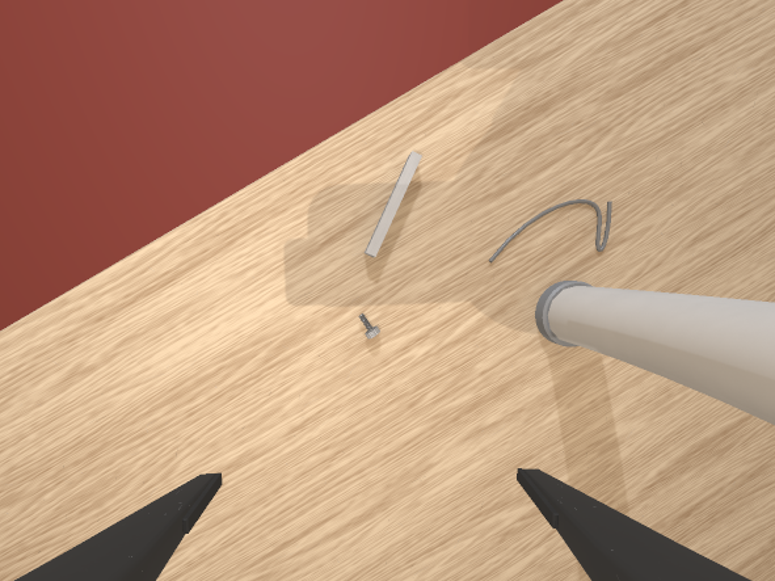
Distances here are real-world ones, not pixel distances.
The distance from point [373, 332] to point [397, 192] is 0.175 meters.
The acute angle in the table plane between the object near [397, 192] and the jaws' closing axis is 64°.
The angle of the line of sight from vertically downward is 10°.
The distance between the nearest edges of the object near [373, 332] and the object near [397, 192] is 0.073 meters.
